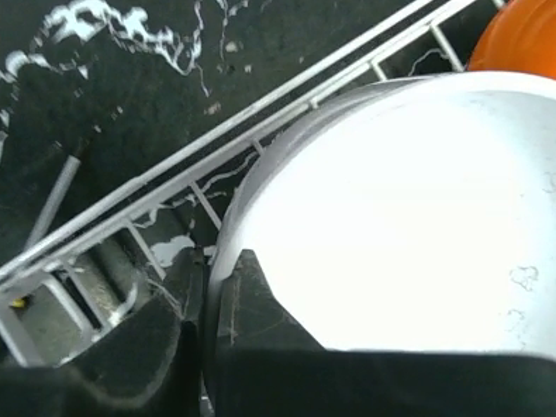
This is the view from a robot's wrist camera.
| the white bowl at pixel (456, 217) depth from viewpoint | 6.7 in |
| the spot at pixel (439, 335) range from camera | 7.0 in |
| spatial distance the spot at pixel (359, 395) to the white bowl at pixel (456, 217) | 5.7 in |
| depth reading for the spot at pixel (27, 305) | 10.0 in |
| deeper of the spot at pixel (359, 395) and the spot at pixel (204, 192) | The spot at pixel (204, 192) |
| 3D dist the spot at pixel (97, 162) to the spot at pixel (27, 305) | 2.6 in |
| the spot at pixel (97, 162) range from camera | 10.1 in |
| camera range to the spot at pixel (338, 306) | 6.7 in |
